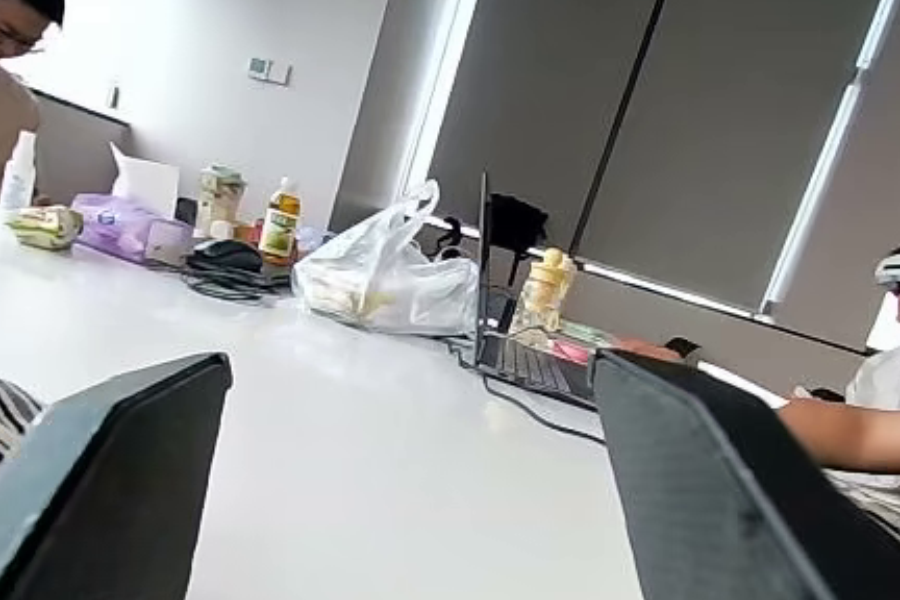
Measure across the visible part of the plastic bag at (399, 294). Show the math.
True size ≈ 17.2 cm
Endpoints: (358, 226), (423, 335)
Apparent size = √((423 - 358)² + (335 - 226)²) = 127 px
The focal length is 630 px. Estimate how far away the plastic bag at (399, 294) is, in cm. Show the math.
Depth = focal length × true size / apparent size = 630 × 17.2 / 127 = 85.3 cm
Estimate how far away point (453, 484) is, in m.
0.40
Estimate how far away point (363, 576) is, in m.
0.26
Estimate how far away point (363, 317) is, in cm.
84.4
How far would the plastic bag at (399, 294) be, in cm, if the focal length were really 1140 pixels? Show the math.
Depth = focal length × true size / apparent size = 1140 × 17.2 / 127 = 154.4 cm
